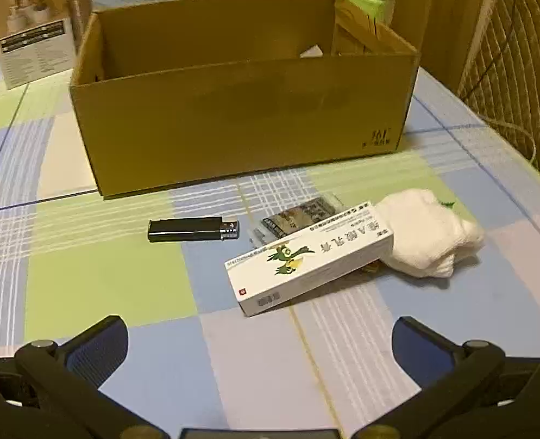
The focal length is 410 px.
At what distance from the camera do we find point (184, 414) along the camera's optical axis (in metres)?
0.245

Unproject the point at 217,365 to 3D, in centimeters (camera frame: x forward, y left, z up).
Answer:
(27.3, 3.7, -10.3)

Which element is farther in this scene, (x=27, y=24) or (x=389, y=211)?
(x=27, y=24)

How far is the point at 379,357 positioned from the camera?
28.1cm

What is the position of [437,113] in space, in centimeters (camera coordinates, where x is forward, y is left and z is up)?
(52.8, -23.7, 14.9)

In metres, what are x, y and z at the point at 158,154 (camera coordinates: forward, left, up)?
(0.366, 0.104, 0.061)

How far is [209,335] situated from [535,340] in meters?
0.277

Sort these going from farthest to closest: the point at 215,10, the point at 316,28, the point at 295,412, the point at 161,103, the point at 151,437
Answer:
the point at 316,28 > the point at 215,10 > the point at 161,103 > the point at 295,412 > the point at 151,437

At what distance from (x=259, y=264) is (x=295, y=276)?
0.094 ft

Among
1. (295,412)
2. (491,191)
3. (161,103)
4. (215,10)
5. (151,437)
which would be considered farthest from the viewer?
(215,10)

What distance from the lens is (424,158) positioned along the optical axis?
0.456 m

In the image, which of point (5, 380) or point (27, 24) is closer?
point (5, 380)

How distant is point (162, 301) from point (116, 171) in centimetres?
13.9

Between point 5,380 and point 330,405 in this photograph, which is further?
point 330,405

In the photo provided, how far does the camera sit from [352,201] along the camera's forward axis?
39.9 cm

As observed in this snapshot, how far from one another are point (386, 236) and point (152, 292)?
7.37 inches

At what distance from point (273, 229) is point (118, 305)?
0.142m

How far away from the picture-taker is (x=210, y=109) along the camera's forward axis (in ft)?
1.139

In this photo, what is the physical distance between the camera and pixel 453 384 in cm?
7.3

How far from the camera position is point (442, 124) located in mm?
512

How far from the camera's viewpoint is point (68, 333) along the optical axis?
281 millimetres

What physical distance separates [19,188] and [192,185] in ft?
0.658

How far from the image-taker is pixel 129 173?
37.2 cm
